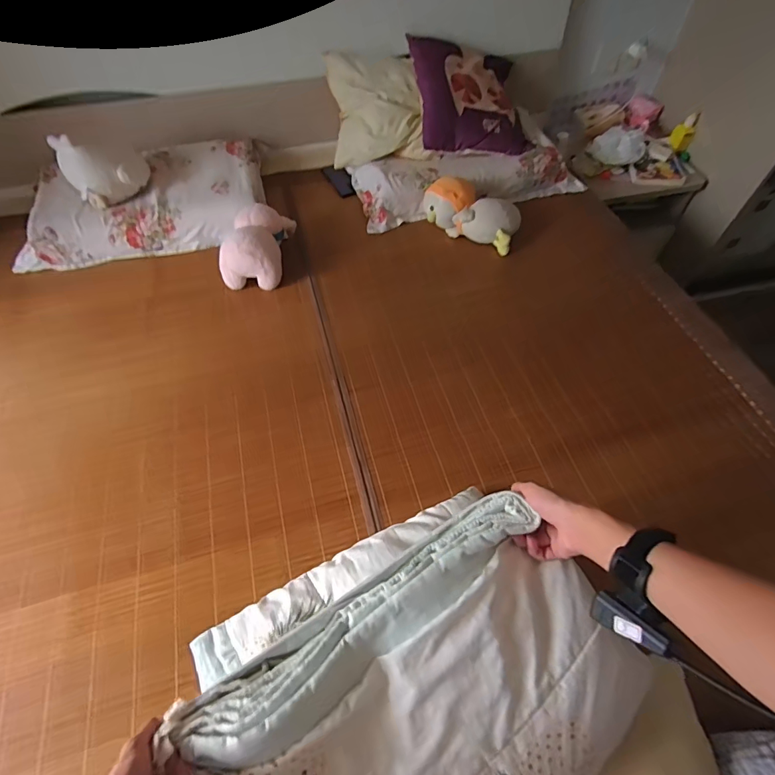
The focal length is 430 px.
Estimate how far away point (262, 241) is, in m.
1.006
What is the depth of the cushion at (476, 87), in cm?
132.8
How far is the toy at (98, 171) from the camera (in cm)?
108.9
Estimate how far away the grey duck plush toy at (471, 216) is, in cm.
116.5
